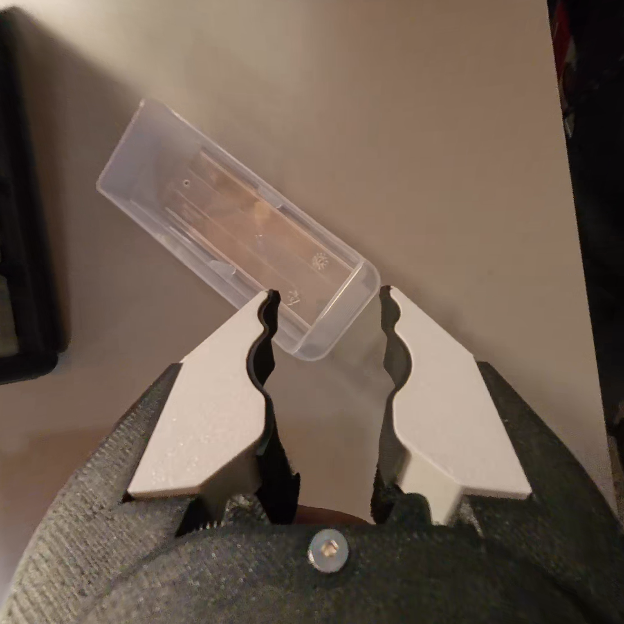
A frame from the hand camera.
- I need to know which of the point at <450, 346> and the point at <437, 11> is farther from the camera.
- The point at <437, 11>.
- I need to know which of the beige table at pixel <403, 106> and the point at <166, 383> is farther from the camera.
- The beige table at pixel <403, 106>.
- I need to know which of the point at <514, 396> and the point at <510, 116> is farther from the camera.
- The point at <510, 116>.
- I need to know which of the point at <273, 563> and the point at <321, 424> is farther from the camera.
- The point at <321, 424>.
- how far between the beige table at pixel <403, 106> and the point at <450, 346>
- Roughly 14.5 cm.
